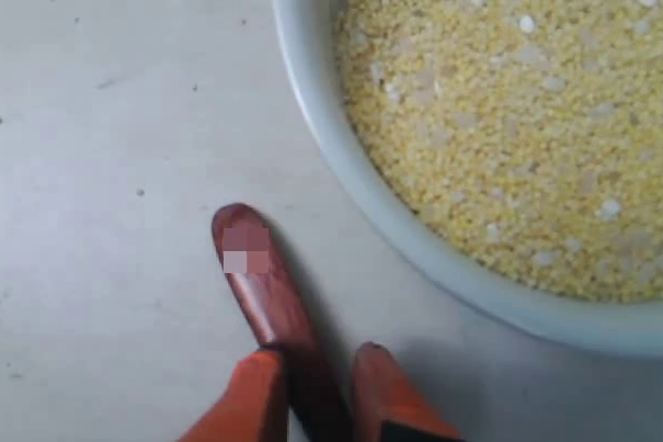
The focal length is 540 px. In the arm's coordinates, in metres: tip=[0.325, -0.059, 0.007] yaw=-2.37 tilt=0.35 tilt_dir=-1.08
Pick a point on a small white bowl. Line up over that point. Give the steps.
Small white bowl: at (635, 329)
Going straight down, the gripper lands at: (325, 380)
Offset right in the picture ≈ 0.044 m
Offset up in the picture ≈ 0.019 m
Picture right, in the arm's axes = (cos(yaw), sin(yaw)) = (cos(-2.37), sin(-2.37)) = (-0.717, -0.697)
Picture up, in the arm's axes = (-sin(yaw), cos(yaw)) = (0.697, -0.717)
Move = offset right × picture right + offset up × picture up = 0.044 × (-0.717, -0.697) + 0.019 × (0.697, -0.717) = (-0.018, -0.044) m
New position = tip + move = (0.325, -0.059) + (-0.018, -0.044) = (0.307, -0.103) m
Length of the move = √((-0.018)² + (-0.044)²) = 0.048 m
Already lined up (within 0.02 m)? 0.048 ≥ 0.02, so no
